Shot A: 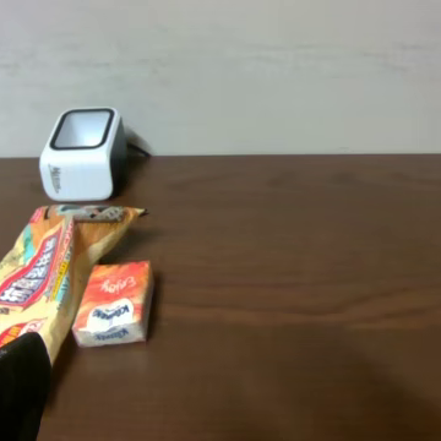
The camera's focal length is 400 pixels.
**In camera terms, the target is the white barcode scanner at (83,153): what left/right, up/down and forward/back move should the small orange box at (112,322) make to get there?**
left by 9.6 centimetres, up by 15.4 centimetres, forward by 18.8 centimetres

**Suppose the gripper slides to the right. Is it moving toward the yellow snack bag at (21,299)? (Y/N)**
N

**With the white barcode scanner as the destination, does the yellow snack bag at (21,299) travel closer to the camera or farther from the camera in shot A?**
farther

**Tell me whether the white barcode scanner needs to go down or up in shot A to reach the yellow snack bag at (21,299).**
down

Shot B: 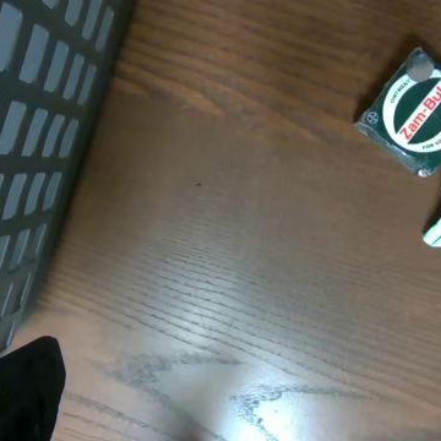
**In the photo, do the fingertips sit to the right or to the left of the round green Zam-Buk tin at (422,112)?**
left

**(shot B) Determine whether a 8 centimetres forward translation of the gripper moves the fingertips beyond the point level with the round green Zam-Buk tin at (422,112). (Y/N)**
N

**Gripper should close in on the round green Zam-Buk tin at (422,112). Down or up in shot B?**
up

